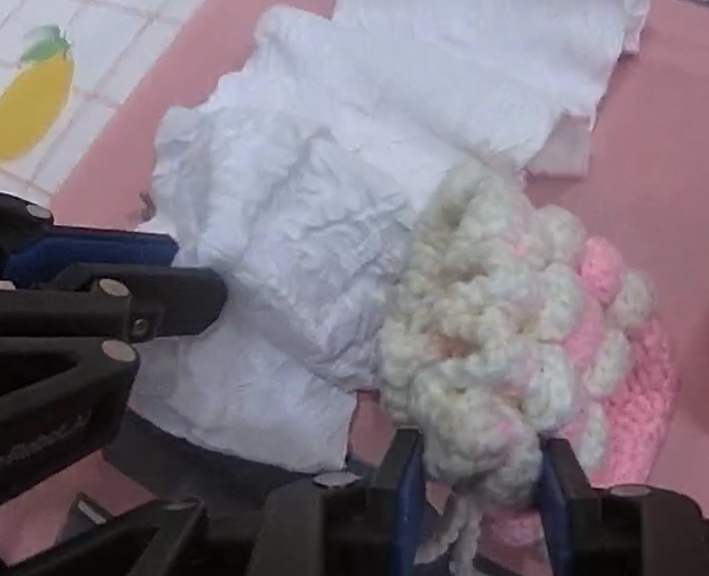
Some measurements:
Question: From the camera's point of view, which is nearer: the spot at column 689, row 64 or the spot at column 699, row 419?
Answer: the spot at column 699, row 419

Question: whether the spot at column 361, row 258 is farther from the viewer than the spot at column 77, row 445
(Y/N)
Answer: Y

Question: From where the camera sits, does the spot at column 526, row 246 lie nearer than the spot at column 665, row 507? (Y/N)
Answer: N

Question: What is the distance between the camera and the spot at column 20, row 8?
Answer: 0.353 meters

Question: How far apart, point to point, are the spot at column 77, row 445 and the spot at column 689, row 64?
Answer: 0.248 meters

